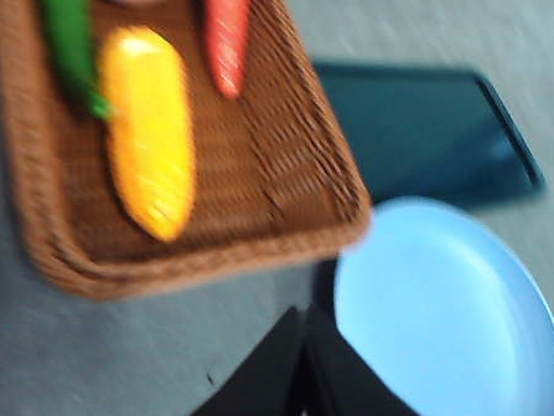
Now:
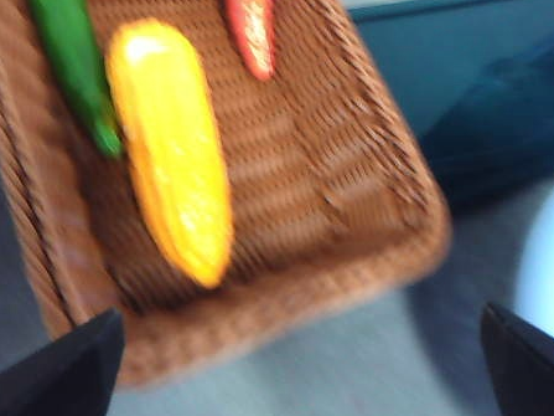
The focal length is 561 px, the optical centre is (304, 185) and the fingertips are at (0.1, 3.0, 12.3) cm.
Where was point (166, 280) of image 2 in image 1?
[124, 239]
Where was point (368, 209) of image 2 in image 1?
[307, 207]
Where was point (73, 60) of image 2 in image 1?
[71, 50]
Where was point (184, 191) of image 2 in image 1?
[157, 160]
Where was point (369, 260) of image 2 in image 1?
[307, 234]
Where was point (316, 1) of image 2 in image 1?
[283, 41]
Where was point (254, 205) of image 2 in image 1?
[209, 193]
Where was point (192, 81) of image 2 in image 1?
[175, 78]
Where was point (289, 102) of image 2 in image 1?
[248, 118]
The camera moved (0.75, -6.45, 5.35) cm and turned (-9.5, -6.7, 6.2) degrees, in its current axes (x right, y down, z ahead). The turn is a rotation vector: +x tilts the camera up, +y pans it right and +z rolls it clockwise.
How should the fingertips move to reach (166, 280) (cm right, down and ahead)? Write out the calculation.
Match in image 1: (124, 239)
Lens distortion: small
Without the rotation = (124, 239) rotated by (9.5, 6.7, -6.2) degrees = (196, 161)
Disparity in y = 161 - 280 = -119 px
Pixels from centre = 161 - 185 = -24 px
Depth = (focal length * move down - pixels from centre * move ahead) / disparity = (561 * (-6.45) - (-24) * 5.35) / (-119) = (-3618.45 - (-128.4)) / (-119) = -3490.05 / (-119) = 29.3 cm
Right of the camera = (x - centre x) * depth / focal length = (166 - 304) * 29.3 / 561 = -7.2 cm
Down from the camera = (y - centre y) * depth / focal length = (280 - 185) * 29.3 / 561 = 5.0 cm
From the fingertips = (right, down, depth) - fingertips = (-7.2, 5.0, 29.3) - (0.1, 3.0, 12.3) = (-7.3, 2.0, 17.0) cm
Between the fingers? no
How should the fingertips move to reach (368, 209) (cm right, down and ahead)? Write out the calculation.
Match in image 1: (307, 207)
Lens distortion: small
Without the rotation = (307, 207) rotated by (9.5, 6.7, -6.2) degrees = (371, 109)
Disparity in y = 109 - 209 = -100 px
Pixels from centre = 109 - 185 = -76 px
Depth = (focal length * move down - pixels from centre * move ahead) / disparity = (561 * (-6.45) - (-76) * 5.35) / (-100) = (-3618.45 - (-406.6)) / (-100) = -3211.85 / (-100) = 32.1 cm
Right of the camera = (x - centre x) * depth / focal length = (368 - 304) * 32.1 / 561 = 3.7 cm
Down from the camera = (y - centre y) * depth / focal length = (209 - 185) * 32.1 / 561 = 1.4 cm
From the fingertips = (right, down, depth) - fingertips = (3.7, 1.4, 32.1) - (0.1, 3.0, 12.3) = (3.6, -1.6, 19.8) cm
Between the fingers? no
